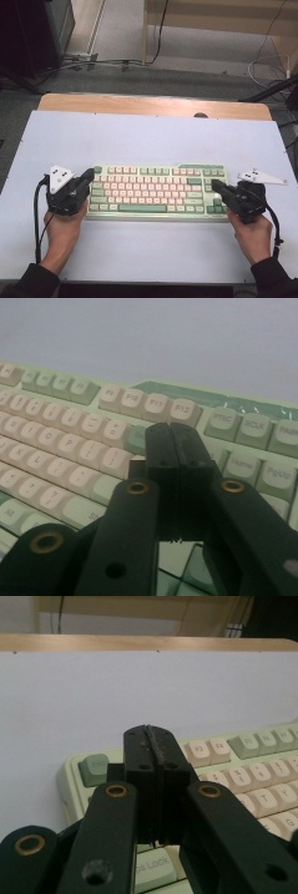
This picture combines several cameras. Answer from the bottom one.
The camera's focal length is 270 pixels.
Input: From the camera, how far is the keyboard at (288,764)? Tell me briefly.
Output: Roughly 21.6 cm from the viewpoint.
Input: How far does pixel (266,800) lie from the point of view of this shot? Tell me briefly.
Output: Somewhere near 18.7 cm.
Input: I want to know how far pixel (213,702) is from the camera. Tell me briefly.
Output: About 32.8 cm from the camera.
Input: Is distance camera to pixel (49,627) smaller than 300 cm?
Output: yes
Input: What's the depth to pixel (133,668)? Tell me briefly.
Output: I'd estimate 34.5 cm.
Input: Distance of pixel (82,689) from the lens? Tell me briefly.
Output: The camera is 28.5 cm from pixel (82,689).
